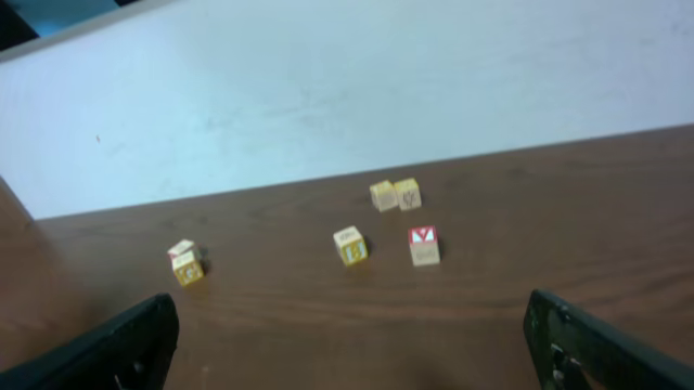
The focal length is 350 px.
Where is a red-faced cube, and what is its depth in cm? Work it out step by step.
Location: (423, 236)
Opposite edges: (421, 226), (426, 264)
Span in the image = sqrt((426 - 421)**2 + (264 - 226)**2) = 38 px
Real span ~ 4.1 cm
Distance = focal length * real span / span in the image = 350 * 4.1 / 38 = 37.8 cm
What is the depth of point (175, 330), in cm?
9.6
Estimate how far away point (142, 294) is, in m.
0.478
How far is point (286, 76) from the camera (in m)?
0.583
